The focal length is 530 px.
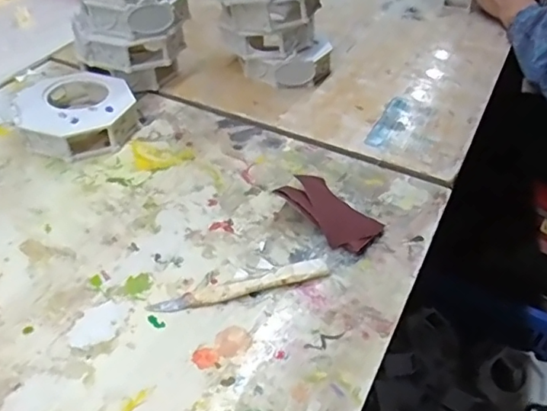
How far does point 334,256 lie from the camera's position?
47.2cm

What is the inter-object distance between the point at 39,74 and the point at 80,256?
0.329 metres

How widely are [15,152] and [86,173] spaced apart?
0.084 meters

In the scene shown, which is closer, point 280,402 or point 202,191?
point 280,402

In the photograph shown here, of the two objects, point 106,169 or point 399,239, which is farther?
point 106,169

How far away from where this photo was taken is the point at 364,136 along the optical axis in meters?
0.604

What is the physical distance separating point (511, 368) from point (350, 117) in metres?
0.618

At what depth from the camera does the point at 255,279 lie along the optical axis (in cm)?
44.6

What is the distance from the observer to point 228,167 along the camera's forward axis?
56.9 cm

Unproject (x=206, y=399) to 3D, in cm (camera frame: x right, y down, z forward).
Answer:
(-4.6, 13.6, 37.5)

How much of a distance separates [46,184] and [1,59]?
0.261m

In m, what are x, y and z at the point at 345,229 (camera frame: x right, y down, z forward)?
(0.067, 0.022, 0.486)

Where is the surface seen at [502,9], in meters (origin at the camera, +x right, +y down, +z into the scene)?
(0.369, -0.316, 0.827)

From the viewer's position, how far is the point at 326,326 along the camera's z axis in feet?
1.376

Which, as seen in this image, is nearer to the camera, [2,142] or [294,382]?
[294,382]

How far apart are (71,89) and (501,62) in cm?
59.5

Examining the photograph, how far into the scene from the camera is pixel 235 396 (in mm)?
376

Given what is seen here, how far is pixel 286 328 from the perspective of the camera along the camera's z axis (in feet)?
1.376

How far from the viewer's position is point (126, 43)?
1.994ft

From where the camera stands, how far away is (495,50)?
30.94 inches

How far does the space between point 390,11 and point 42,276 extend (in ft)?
2.238

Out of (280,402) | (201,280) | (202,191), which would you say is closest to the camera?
(280,402)

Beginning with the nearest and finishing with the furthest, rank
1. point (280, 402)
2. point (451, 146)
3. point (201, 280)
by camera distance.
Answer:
point (280, 402)
point (201, 280)
point (451, 146)
